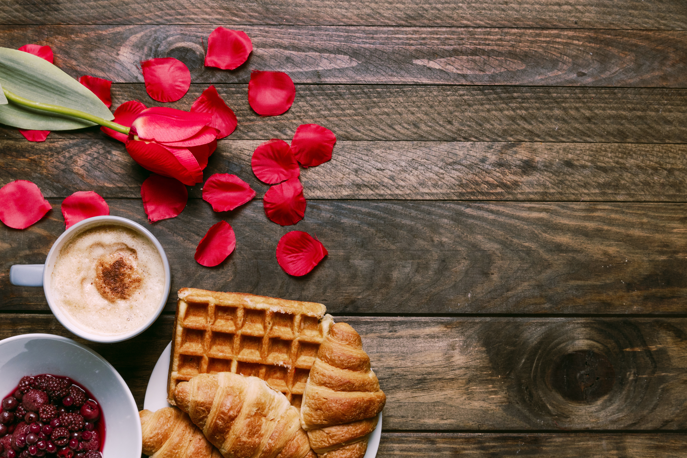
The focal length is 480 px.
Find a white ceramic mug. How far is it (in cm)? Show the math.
Pixel: (49, 266)
Endpoints: (9, 274), (170, 278)
Span in the image = sqrt((170 - 9)**2 + (278 - 274)**2) = 161 px
Real span ~ 11.8 cm
Distance = focal length * real span / span in the image = 480 * 11.8 / 161 = 35.2 cm
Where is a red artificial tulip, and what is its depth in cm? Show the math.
Pixel: (172, 143)
Endpoints: (129, 132), (214, 151)
Span in the image = sqrt((214 - 129)**2 + (151 - 132)**2) = 87 px
Real span ~ 6.9 cm
Distance = focal length * real span / span in the image = 480 * 6.9 / 87 = 38.1 cm
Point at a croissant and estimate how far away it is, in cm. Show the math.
Pixel: (340, 382)
Endpoints: (333, 424), (350, 325)
Span in the image = sqrt((350 - 333)**2 + (424 - 325)**2) = 100 px
Real span ~ 7.5 cm
Distance = focal length * real span / span in the image = 480 * 7.5 / 100 = 36.0 cm
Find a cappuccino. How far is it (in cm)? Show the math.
Pixel: (108, 279)
Endpoints: (52, 285), (163, 274)
Span in the image = sqrt((163 - 52)**2 + (285 - 274)**2) = 112 px
Real span ~ 8.4 cm
Distance = focal length * real span / span in the image = 480 * 8.4 / 112 = 36.0 cm
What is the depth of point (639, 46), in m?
0.432
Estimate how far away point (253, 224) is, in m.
0.411
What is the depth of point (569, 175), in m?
0.426
